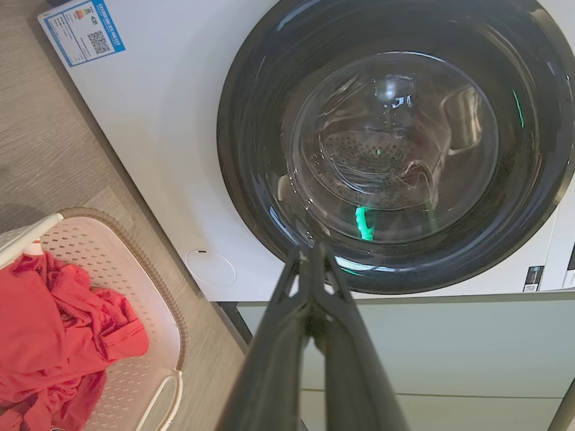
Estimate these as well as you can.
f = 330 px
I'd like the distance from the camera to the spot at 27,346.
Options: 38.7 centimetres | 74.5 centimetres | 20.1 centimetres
38.7 centimetres
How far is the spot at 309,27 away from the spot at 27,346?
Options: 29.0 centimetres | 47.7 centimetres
47.7 centimetres
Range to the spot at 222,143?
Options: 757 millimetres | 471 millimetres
471 millimetres
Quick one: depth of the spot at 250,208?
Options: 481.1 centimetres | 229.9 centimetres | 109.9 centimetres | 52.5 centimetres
52.5 centimetres
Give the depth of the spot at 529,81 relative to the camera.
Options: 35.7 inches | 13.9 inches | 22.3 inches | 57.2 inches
13.9 inches
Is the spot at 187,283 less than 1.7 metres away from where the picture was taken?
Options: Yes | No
Yes
